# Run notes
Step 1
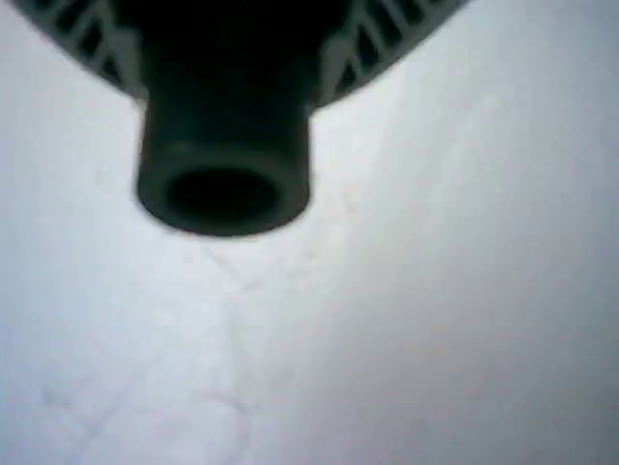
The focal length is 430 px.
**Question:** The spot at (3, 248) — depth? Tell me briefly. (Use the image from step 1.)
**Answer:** Estimated at 20.0 cm.

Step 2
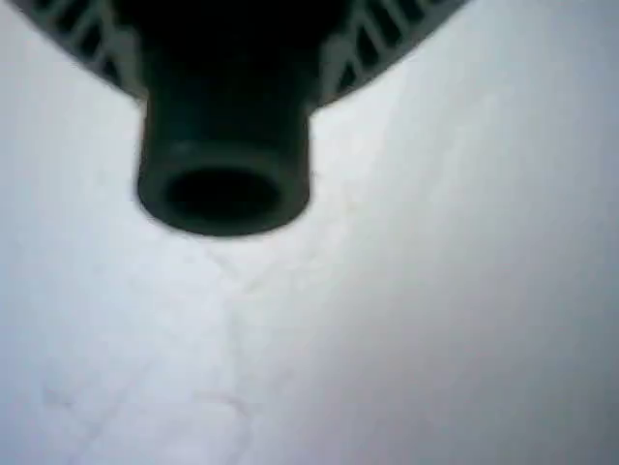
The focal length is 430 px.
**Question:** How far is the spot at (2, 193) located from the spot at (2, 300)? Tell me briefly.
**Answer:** Approximately 4.9 cm.

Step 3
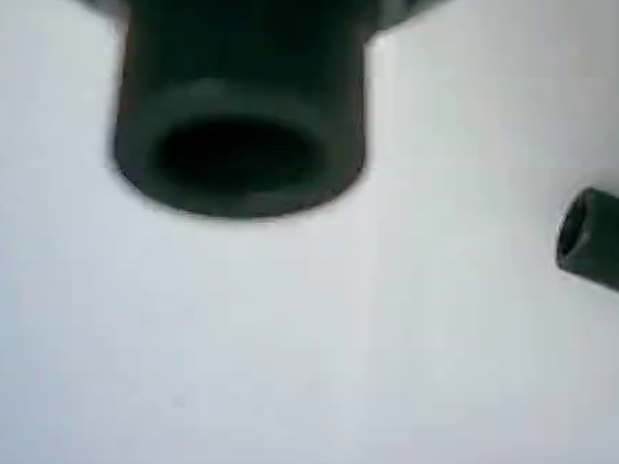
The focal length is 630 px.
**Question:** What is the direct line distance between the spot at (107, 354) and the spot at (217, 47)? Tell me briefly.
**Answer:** Straight line: 25.3 cm.

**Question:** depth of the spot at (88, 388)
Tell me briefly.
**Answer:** Estimated at 27.3 cm.

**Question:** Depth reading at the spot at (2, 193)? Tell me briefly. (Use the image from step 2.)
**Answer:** 19.9 cm.

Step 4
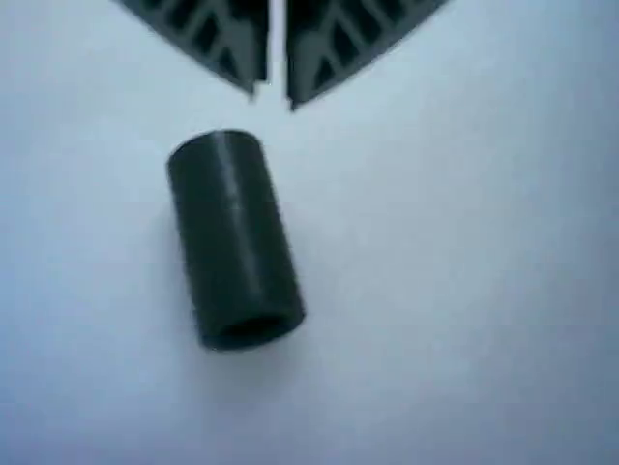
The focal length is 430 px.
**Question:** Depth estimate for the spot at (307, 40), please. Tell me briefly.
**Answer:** About 7.9 cm.

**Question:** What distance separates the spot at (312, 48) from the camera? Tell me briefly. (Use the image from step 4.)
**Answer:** Around 8.0 cm.

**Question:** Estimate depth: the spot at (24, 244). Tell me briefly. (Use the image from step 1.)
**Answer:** 20.1 cm or so.

